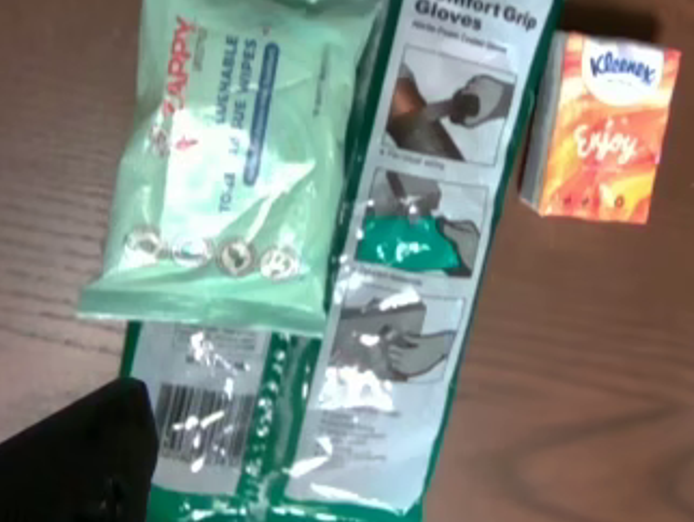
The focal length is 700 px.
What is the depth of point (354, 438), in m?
0.290
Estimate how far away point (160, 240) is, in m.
0.237
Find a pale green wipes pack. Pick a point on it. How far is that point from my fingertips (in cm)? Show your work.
Where the fingertips would meet: at (444, 422), depth ~ 9.5 cm
Pale green wipes pack: at (255, 35), depth ~ 22.6 cm
Forward = object depth - fingertip depth = 22.6 - 9.5 = 13.1 cm
Right of the fingertips ~ -6.2 cm
Down from the fingertips ~ -7.8 cm
Distance = sqrt(forward**2 + right**2 + down**2) = sqrt(13.1**2 + (-6.2)**2 + (-7.8)**2) = 16.5 cm
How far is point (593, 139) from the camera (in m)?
0.275
